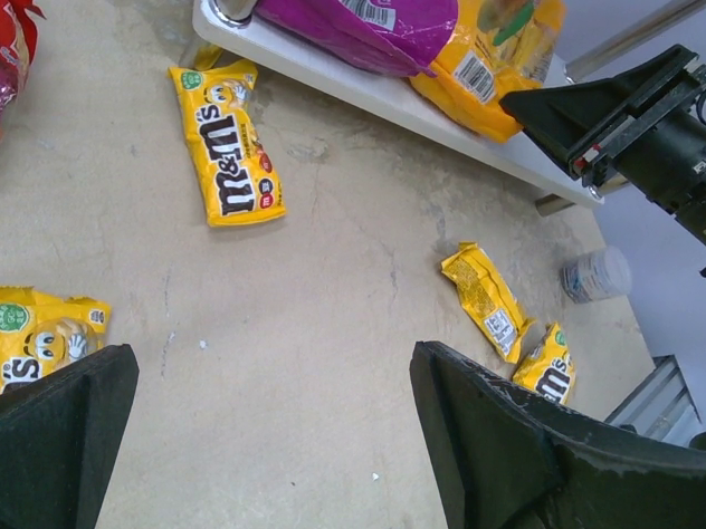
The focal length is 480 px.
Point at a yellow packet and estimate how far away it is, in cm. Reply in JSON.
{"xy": [241, 186], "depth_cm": 33.2}
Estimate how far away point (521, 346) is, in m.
0.483
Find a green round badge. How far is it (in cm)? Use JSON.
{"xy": [11, 315], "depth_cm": 23.3}
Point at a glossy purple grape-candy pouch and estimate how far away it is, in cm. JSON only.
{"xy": [385, 34], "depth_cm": 31.9}
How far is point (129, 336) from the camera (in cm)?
28.5
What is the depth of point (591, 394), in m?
0.549
